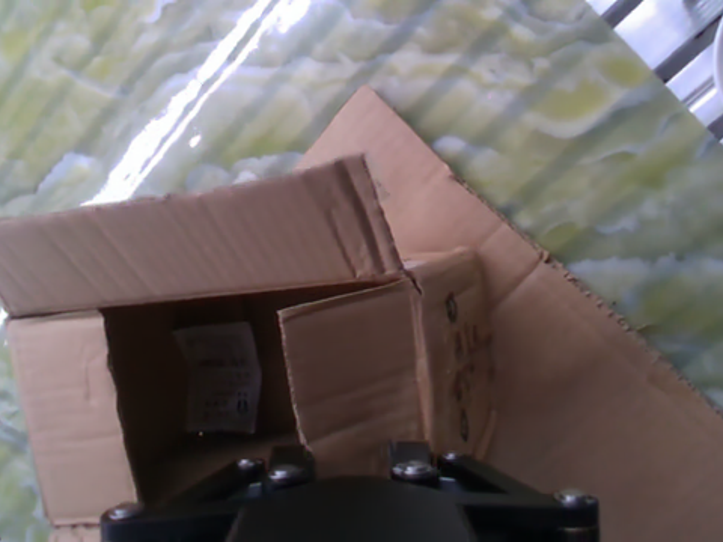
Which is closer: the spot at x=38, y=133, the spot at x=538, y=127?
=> The spot at x=538, y=127 is closer.
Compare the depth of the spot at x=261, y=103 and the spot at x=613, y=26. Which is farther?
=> The spot at x=261, y=103, I'd say.
